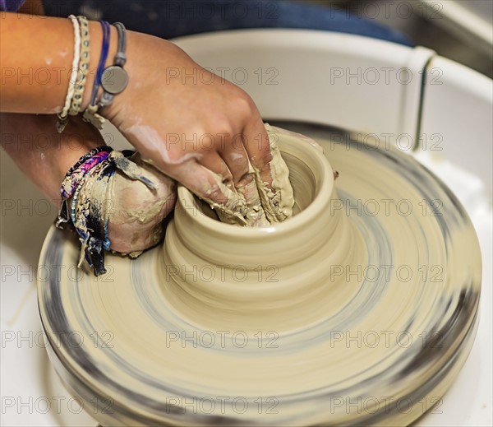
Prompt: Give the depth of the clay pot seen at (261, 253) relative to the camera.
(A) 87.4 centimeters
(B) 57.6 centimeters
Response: B

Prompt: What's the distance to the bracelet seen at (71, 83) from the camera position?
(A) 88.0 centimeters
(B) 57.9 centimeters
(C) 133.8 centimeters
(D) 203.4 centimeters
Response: B

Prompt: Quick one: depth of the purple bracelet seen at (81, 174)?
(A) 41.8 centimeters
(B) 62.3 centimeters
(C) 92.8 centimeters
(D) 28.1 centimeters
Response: B

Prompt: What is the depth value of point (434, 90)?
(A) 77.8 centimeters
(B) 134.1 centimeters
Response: A

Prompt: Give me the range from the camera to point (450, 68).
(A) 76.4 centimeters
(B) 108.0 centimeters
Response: A

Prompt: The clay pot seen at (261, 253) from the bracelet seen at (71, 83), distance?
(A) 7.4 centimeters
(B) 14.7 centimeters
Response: B

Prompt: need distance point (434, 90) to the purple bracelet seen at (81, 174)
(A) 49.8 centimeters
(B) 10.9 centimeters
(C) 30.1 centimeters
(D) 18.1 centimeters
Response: C

